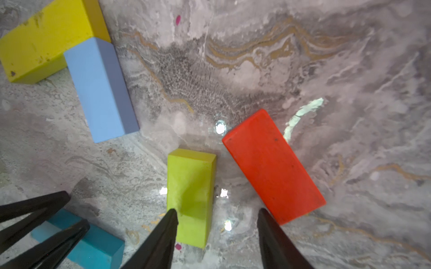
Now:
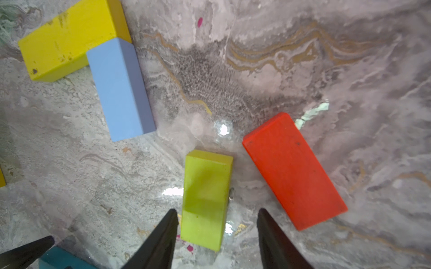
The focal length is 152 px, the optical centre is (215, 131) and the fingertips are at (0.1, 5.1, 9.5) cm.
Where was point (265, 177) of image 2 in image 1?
[246, 174]
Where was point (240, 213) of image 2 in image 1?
[225, 210]
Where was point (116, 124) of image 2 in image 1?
[97, 125]
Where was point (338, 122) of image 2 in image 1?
[316, 116]
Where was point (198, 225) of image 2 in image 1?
[184, 223]
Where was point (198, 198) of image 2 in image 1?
[182, 197]
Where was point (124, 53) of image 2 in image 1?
[101, 53]
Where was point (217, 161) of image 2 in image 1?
[200, 160]
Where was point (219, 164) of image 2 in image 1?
[201, 162]
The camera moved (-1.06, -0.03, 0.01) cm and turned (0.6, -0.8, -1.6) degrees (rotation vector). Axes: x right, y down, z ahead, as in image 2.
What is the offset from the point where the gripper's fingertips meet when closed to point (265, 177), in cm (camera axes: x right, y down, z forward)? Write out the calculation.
Same point in image 1: (246, 174)
Lens distortion: small
With the camera's turn undone = (246, 174) rotated by (-0.6, 0.8, 1.6) degrees = (247, 177)
Disparity in x = 247 - 265 = -18 px
Pixels from centre = 247 - 215 = 32 px
Depth = (focal length × move right - pixels from centre × move ahead) / disparity = (152 × (-1.06) - 32 × 0.01) / (-18) = (-161.12 - 0.32) / (-18) = -161.44 / (-18) = 9.0 cm
Right of the camera ≈ 3.0 cm
Down from the camera ≈ 2.5 cm
From the fingertips = (right, down, depth) - fingertips = (3.0, 2.5, 9.0) - (0.1, 5.1, 9.5) = (2.9, -2.6, -0.5) cm
Between the fingers? no
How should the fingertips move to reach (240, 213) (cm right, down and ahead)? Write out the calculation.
Same point in image 1: (225, 210)
Lens distortion: small
With the camera's turn undone = (225, 210) rotated by (-0.6, 0.8, 1.6) degrees = (225, 212)
Disparity in x = 225 - 240 = -15 px
Pixels from centre = 225 - 215 = 10 px
Depth = (focal length × move right - pixels from centre × move ahead) / disparity = (152 × (-1.06) - 10 × 0.01) / (-15) = (-161.12 - 0.1) / (-15) = -161.22 / (-15) = 10.7 cm
Right of the camera ≈ 1.8 cm
Down from the camera ≈ 5.4 cm
From the fingertips = (right, down, depth) - fingertips = (1.8, 5.4, 10.7) - (0.1, 5.1, 9.5) = (1.7, 0.3, 1.2) cm
Between the fingers? maybe
